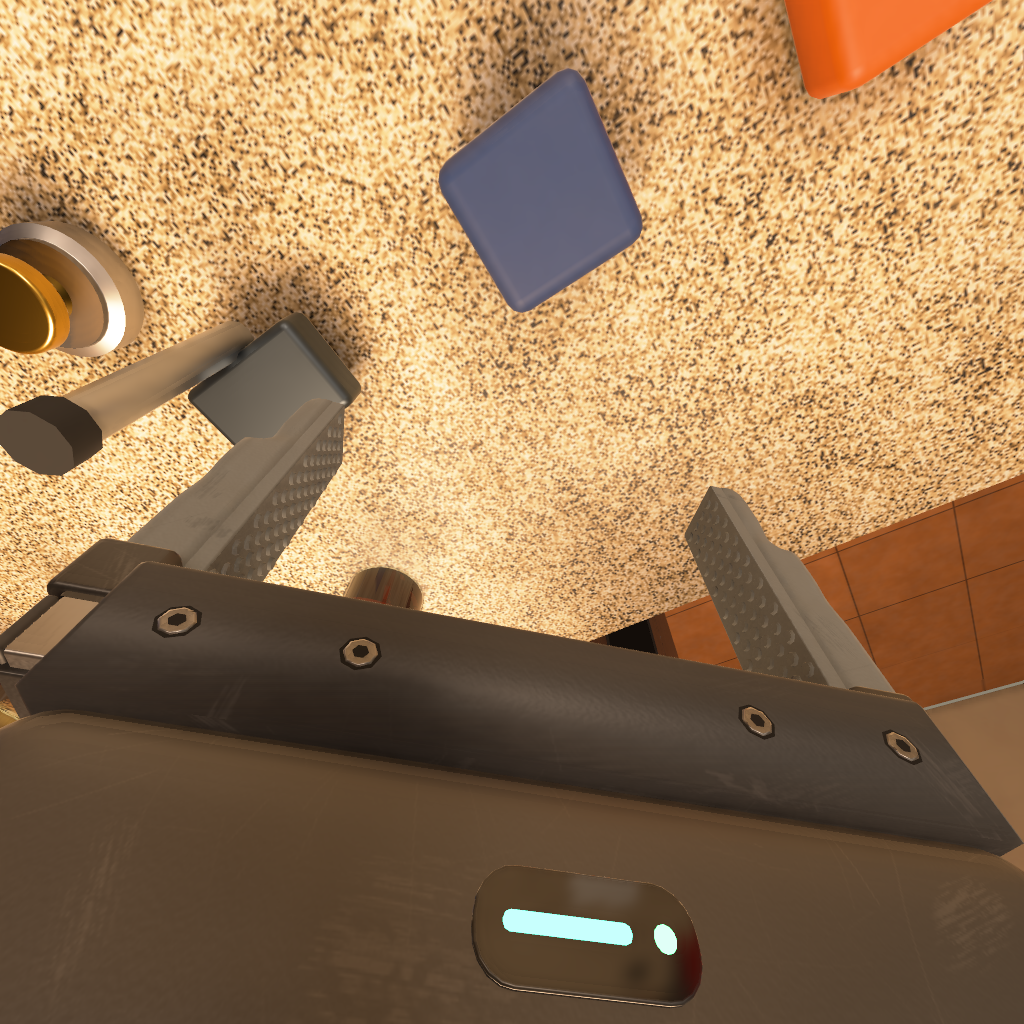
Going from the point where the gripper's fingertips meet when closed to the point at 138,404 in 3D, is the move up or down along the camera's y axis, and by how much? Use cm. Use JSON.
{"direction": "up", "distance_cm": 5.1}

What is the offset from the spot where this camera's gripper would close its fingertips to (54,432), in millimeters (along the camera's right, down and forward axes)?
(-224, -26, 85)

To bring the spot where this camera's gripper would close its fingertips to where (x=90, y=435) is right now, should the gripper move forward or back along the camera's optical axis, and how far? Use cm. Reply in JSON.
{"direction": "forward", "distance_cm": 10.0}

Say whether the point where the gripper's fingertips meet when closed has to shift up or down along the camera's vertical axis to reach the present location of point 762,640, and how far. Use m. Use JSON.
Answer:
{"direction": "down", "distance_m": 0.041}

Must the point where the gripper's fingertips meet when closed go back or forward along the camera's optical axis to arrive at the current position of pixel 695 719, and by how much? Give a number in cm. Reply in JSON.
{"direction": "back", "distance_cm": 9.1}

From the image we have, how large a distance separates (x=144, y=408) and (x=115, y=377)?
2.1 centimetres

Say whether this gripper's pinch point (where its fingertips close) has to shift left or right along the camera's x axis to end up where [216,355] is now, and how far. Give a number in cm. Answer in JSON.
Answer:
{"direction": "left", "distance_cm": 21.9}

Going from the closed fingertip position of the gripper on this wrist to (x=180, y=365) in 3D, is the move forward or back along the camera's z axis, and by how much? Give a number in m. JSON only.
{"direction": "forward", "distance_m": 0.172}

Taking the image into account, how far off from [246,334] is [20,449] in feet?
0.64

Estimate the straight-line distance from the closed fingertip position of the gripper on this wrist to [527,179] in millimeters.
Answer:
232

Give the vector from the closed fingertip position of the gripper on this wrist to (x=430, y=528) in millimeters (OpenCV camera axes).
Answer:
(-94, 30, 394)

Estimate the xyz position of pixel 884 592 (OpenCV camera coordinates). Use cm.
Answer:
(136.7, 29.5, 181.7)

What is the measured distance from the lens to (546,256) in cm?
31.5

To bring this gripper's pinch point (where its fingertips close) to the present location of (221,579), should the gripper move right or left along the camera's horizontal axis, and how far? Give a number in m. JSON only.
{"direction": "left", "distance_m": 0.041}

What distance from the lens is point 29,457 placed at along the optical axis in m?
0.24

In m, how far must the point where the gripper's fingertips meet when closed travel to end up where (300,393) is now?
0.32

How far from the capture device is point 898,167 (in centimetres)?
35.7

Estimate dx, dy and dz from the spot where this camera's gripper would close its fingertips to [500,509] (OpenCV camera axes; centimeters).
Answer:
(-1.7, 0.9, 37.7)

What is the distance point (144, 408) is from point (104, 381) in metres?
0.02

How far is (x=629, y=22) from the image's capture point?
12.57 inches
